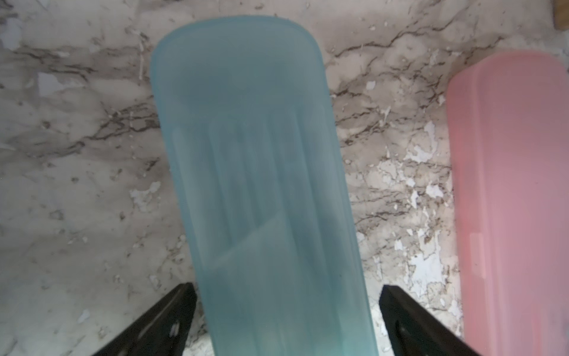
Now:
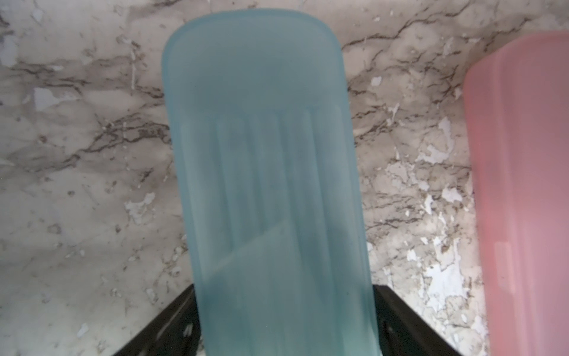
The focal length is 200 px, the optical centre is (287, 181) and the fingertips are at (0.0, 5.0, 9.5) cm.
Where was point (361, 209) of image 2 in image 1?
[350, 204]
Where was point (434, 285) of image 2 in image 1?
[417, 272]
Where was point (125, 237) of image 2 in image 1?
[130, 224]
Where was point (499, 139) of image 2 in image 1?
[475, 143]
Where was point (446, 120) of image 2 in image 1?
[430, 123]
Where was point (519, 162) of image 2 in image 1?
[491, 164]
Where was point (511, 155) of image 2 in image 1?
[483, 156]
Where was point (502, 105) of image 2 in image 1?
[477, 112]
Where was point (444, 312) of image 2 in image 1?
[425, 297]
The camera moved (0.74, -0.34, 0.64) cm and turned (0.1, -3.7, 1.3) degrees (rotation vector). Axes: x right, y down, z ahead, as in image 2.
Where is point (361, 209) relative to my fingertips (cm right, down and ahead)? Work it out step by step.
Match in image 1: (350, 204)
Lens distortion: small
With the camera's turn undone = (350, 204) rotated by (-0.1, 3.7, -1.3) degrees = (365, 203)
Shift in y = 203 - 209 = -6 px, too small to triangulate
Depth by eye ≈ 9.6 cm
Right of the camera = (x - centre x) · depth / focal length = (361 - 287) · 9.6 / 200 = 3.6 cm
Down from the camera = (y - centre y) · depth / focal length = (209 - 181) · 9.6 / 200 = 1.3 cm
Offset = (right, down, depth) - fingertips = (3.6, 1.3, 9.6) - (0.0, 5.0, 9.5) = (3.6, -3.7, 0.1) cm
Between the fingers? no
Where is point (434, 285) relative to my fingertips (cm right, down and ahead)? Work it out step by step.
Match in image 1: (417, 272)
Lens distortion: small
With the camera's turn undone = (417, 272) rotated by (-0.1, 3.7, -1.3) degrees = (439, 273)
Shift in y = 273 - 285 = -12 px
Pixels from centre = 273 - 181 = 92 px
Depth = (focal length · move down - pixels from centre · move ahead) / shift = (200 · (-0.34) - 92 · 0.64) / (-12) = (-68 - 58.88) / (-12) = -126.88 / (-12) = 10.6 cm
Right of the camera ≈ 7.8 cm
Down from the camera ≈ 5.2 cm
Offset = (right, down, depth) - fingertips = (7.8, 5.2, 10.6) - (0.0, 5.0, 9.5) = (7.8, 0.2, 1.1) cm
Between the fingers? no
